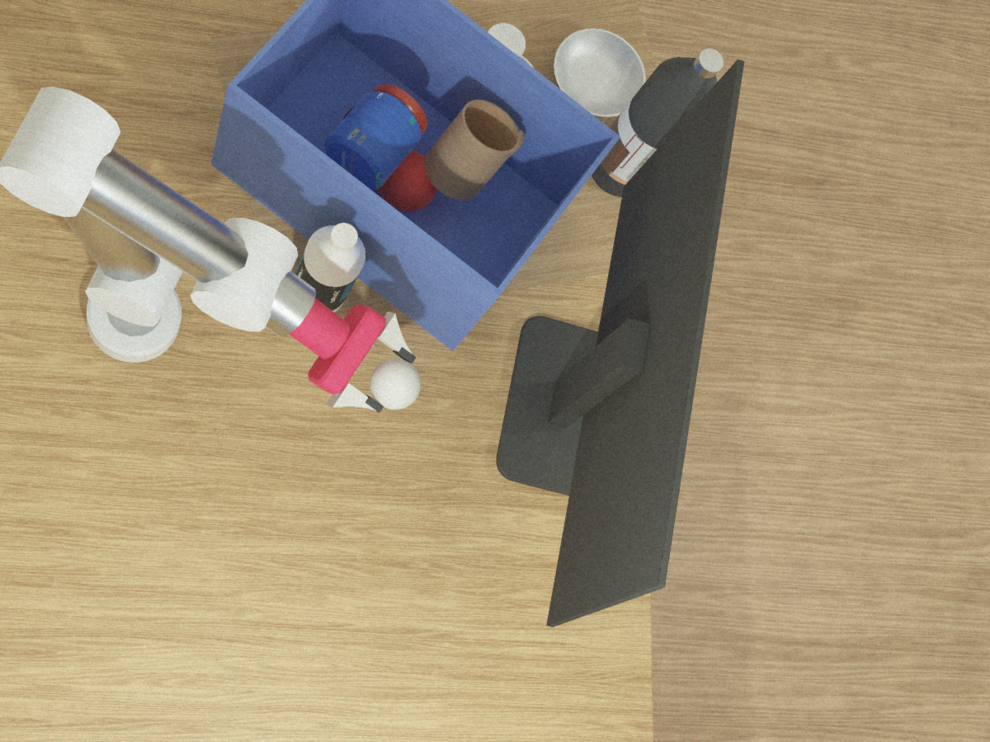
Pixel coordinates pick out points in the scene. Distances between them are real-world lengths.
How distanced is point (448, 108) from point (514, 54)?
0.20 m

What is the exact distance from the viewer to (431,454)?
181.3 cm

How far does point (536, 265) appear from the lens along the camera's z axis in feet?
6.30

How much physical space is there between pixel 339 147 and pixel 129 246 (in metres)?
0.34

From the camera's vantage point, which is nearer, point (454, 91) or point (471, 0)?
point (454, 91)

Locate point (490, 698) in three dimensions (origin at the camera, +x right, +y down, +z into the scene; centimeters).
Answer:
(-0.5, 38.8, 175.2)

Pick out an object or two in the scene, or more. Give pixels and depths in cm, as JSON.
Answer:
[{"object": "mug", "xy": [466, 156], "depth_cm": 177.0}]

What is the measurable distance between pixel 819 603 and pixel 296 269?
49.64 inches

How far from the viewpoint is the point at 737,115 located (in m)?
2.85

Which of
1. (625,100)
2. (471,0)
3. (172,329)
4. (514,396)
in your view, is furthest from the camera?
(471,0)

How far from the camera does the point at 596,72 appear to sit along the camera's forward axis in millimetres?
2016

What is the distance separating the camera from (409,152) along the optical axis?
1.80 metres

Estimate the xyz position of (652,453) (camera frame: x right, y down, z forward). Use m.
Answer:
(0.160, 0.084, 1.506)

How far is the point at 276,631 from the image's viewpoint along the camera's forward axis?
1.71 m

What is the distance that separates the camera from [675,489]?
141.9 cm

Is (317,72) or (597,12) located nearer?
(317,72)

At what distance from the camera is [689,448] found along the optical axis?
2.64 metres

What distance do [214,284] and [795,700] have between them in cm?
148.7
